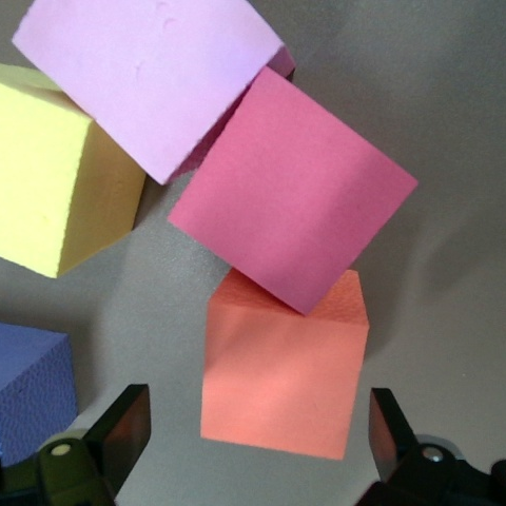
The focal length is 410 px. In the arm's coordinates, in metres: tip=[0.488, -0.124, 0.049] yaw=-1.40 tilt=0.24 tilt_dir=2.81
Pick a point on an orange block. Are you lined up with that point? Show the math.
Orange block: at (283, 380)
Going straight down, the gripper lands at: (260, 411)
Error right in the image ≈ 0.010 m
Error up in the image ≈ 0.018 m
Image right, in the arm's axes = (cos(yaw), sin(yaw)) = (cos(-1.40), sin(-1.40)) = (0.170, -0.985)
Image up, in the arm's axes = (-sin(yaw), cos(yaw)) = (0.985, 0.170)
Move = error right × image right + error up × image up = 0.010 × (0.170, -0.985) + 0.018 × (0.985, 0.170) = (0.019, -0.007) m
Goal = tip + move = (0.488, -0.124) + (0.019, -0.007) = (0.507, -0.131) m
Length of the move = √(0.019² + (-0.007)²) = 0.02025 m
Lined up (within 0.02 m)? 0.02025 ≥ 0.02, so no
